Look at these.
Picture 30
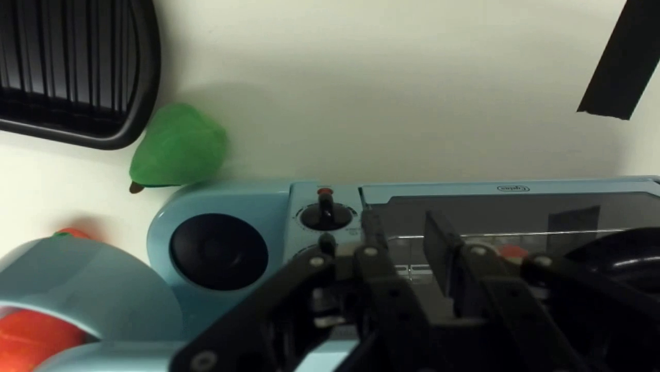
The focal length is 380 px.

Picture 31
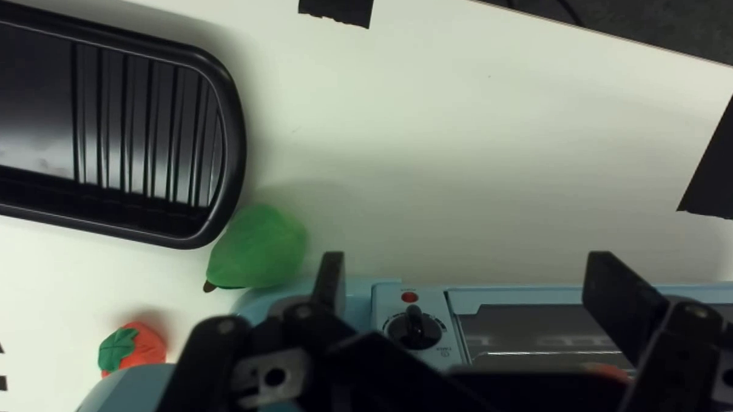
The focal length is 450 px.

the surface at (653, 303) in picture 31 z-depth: 12.2 centimetres
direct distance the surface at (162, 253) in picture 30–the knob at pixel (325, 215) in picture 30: 17.1 centimetres
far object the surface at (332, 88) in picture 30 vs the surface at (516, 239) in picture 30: the surface at (332, 88) in picture 30
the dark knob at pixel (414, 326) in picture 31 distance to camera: 29.6 centimetres
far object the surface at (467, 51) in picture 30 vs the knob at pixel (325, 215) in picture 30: the surface at (467, 51) in picture 30
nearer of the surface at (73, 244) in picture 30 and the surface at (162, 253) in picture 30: the surface at (73, 244) in picture 30
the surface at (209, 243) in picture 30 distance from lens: 33.4 centimetres
